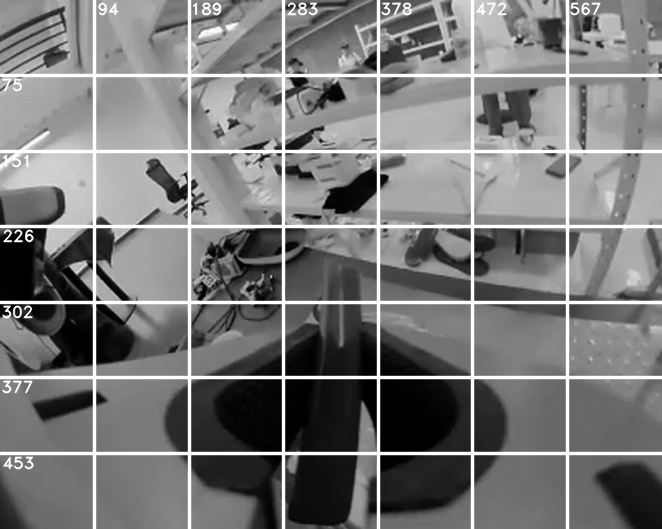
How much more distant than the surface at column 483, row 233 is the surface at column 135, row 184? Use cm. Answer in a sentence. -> Compared with the surface at column 483, row 233, the surface at column 135, row 184 is farther from the lens by 287.7 centimetres.
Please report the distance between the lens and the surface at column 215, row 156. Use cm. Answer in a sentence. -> Relative to the camera, the surface at column 215, row 156 sits at a depth of 148.9 centimetres.
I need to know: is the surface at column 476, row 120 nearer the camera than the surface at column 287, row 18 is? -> no
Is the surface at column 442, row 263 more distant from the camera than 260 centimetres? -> no
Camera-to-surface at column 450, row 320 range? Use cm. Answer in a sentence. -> The surface at column 450, row 320 is at a depth of 67.7 centimetres.
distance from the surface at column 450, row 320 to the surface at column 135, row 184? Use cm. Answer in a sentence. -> A straight line from the surface at column 450, row 320 to the surface at column 135, row 184 would be 552.3 centimetres long.
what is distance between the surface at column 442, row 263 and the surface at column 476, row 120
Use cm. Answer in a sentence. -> Between the surface at column 442, row 263 and the surface at column 476, row 120, the distance is 248.9 centimetres.
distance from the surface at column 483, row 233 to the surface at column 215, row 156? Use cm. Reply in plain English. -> Straight-line distance, the surface at column 483, row 233 to the surface at column 215, row 156: 168.7 centimetres.
